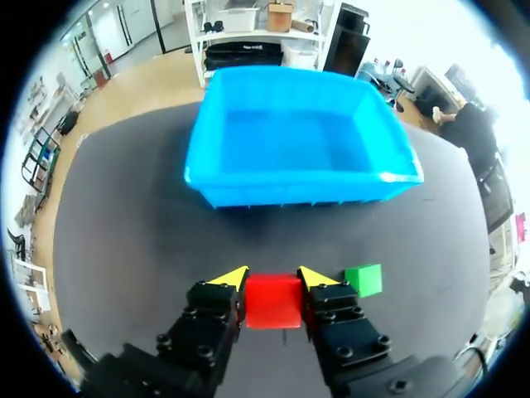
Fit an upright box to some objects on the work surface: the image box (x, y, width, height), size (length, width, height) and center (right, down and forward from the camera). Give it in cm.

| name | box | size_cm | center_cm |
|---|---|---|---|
| blue plastic bin | [184, 66, 239, 141] | [23.0, 17.0, 7.3] | [5.1, -7.8, 18.2] |

